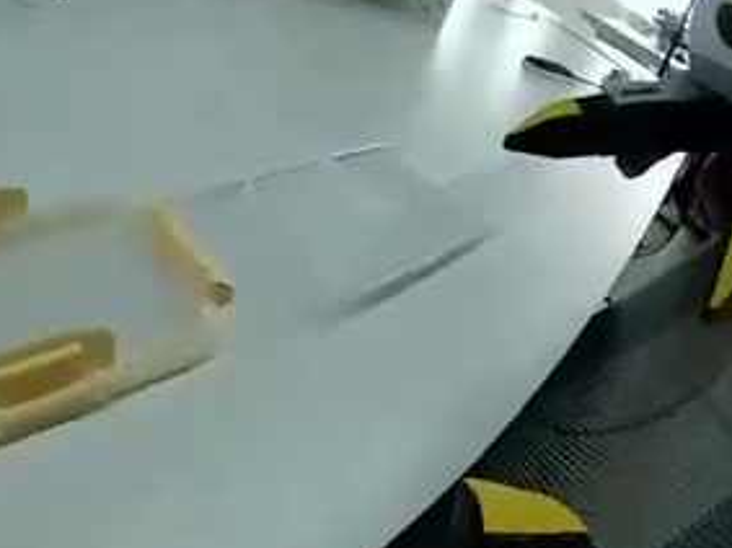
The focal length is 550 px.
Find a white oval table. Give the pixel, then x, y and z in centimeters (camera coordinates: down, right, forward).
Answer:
(143,63), at (-18.0, -18.1, 41.2)

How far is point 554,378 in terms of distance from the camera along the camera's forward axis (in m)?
0.317

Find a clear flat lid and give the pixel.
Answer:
(360, 215)

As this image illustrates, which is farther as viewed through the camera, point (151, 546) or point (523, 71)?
point (523, 71)

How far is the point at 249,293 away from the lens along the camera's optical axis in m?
0.261

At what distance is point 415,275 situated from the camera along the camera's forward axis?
1.050ft

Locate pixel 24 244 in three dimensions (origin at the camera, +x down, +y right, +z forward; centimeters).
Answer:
(-1.3, -16.2, 22.7)

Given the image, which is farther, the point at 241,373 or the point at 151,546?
the point at 241,373

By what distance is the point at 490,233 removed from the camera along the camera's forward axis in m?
0.386

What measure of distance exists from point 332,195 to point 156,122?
5.20 inches

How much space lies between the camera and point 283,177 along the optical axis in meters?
0.346

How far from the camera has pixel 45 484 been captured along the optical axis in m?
0.156

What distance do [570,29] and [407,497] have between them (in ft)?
5.502

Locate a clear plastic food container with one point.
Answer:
(3, 324)

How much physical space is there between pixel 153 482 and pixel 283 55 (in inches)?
17.58

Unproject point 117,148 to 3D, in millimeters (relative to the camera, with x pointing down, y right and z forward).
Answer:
(-78, -152, 309)

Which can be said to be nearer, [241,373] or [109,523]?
[109,523]

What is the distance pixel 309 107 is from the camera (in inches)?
17.34

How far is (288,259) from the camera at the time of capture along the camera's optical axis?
11.37 inches

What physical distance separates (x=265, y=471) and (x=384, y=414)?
63mm
